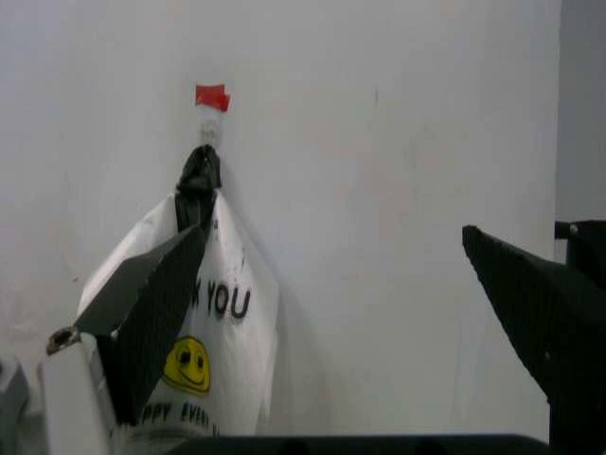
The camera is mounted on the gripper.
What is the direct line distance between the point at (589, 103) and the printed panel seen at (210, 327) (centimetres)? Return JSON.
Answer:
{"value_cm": 58.2}
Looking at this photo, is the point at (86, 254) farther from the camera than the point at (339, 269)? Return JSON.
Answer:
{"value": true}
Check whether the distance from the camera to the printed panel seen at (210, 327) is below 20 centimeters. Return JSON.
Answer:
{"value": false}
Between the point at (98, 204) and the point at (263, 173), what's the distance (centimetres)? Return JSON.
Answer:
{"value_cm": 30.9}
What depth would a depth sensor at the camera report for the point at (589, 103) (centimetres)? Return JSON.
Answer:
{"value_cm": 42.5}
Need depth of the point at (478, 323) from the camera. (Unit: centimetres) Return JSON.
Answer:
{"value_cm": 43.5}
